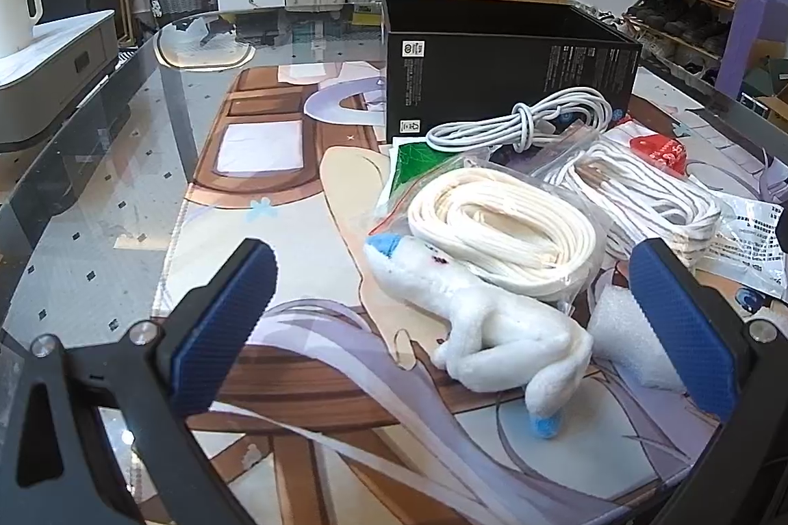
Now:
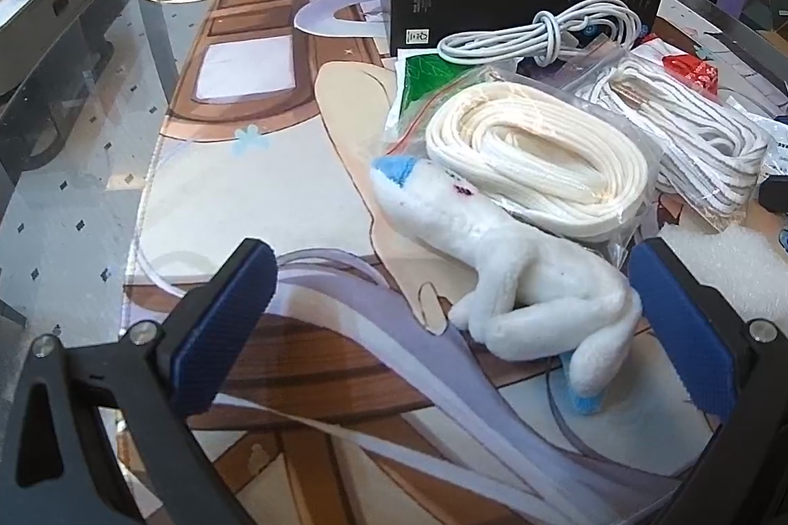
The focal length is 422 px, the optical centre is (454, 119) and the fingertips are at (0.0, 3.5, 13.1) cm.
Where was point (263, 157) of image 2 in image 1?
[272, 223]
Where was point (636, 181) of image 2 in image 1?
[584, 250]
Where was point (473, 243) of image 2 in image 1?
[447, 301]
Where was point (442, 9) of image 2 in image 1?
[431, 102]
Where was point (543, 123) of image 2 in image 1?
[508, 203]
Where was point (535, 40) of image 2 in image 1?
[512, 129]
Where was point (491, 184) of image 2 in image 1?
[460, 253]
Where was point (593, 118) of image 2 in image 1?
[553, 197]
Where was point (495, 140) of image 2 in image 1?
[464, 217]
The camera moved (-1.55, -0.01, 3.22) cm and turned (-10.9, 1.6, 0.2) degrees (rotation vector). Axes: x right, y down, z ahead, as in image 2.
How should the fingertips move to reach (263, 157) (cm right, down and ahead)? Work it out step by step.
Same point in image 1: (272, 223)
Lens distortion: too large to triangulate
Estimated depth ≈ 16.3 cm
Right of the camera ≈ -8.0 cm
Down from the camera ≈ 1.6 cm
From the fingertips = (right, down, depth) - fingertips = (-8.0, 1.6, 16.3) - (0.0, 3.5, 13.1) = (-8.0, -1.9, 3.2) cm
If I closed now, would that point be between the fingertips? no
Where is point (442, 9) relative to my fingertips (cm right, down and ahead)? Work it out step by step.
Same point in image 1: (431, 102)
Lens distortion: small
Corrected for the turn = (431, 102) rotated by (10.9, -1.6, -0.2) degrees = (418, 20)
Parallax in x = 418 - 442 = -24 px
Pixels from centre = 418 - 454 = -36 px
Depth = (focal length · move right - pixels from centre · move ahead) / parallax = (422 · (-1.55) - (-36) · 3.22) / (-24) = (-654.1 - (-115.92)) / (-24) = -538.18 / (-24) = 22.4 cm
Right of the camera ≈ -0.6 cm
Down from the camera ≈ -6.0 cm
From the fingertips = (right, down, depth) - fingertips = (-0.6, -6.0, 22.4) - (0.0, 3.5, 13.1) = (-0.6, -9.5, 9.3) cm
If I closed now, would that point be between the fingertips? no
